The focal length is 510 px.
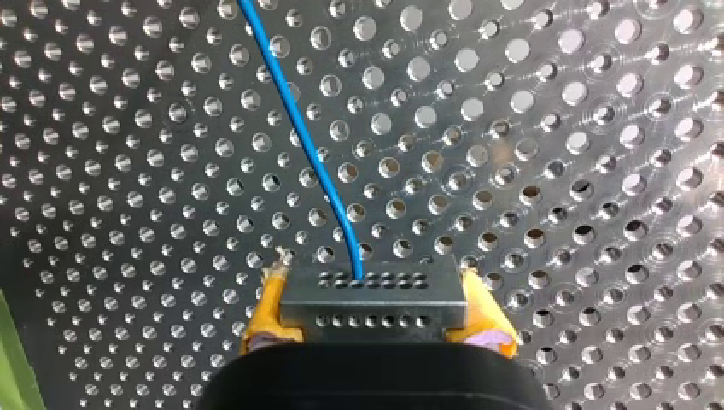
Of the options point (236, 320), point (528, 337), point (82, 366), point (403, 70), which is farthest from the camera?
point (82, 366)

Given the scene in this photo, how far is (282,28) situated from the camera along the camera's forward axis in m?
0.226

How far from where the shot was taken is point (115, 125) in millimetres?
266

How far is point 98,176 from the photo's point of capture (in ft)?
0.907

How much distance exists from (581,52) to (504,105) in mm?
34

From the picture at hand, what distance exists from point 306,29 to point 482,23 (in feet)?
0.244

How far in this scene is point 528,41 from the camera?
204mm

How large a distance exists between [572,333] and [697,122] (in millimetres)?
105

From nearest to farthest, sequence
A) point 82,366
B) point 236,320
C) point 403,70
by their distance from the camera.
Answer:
1. point 403,70
2. point 236,320
3. point 82,366

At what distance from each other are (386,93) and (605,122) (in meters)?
0.090

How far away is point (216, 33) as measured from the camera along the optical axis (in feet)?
0.770

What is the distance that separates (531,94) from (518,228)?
58mm

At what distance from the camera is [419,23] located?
0.211 m

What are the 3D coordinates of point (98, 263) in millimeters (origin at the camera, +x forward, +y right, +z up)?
(297, -153, -26)

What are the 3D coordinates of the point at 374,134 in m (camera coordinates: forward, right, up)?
(0.231, 0.005, 0.038)

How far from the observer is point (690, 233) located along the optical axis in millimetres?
213

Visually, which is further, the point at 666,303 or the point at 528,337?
the point at 528,337

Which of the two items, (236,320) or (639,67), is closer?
(639,67)

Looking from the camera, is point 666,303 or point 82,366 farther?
point 82,366

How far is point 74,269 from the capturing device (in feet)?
0.994

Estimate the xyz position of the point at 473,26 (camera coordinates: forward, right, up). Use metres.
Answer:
(0.207, 0.044, 0.077)

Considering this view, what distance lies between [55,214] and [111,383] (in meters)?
0.112

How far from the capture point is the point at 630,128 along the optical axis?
205 mm
